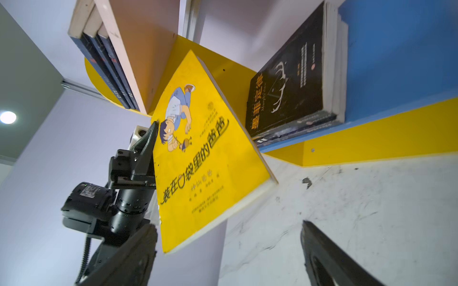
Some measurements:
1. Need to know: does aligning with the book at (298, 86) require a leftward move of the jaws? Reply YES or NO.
NO.
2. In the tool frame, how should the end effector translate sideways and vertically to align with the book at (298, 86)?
Right 107 mm, up 45 mm.
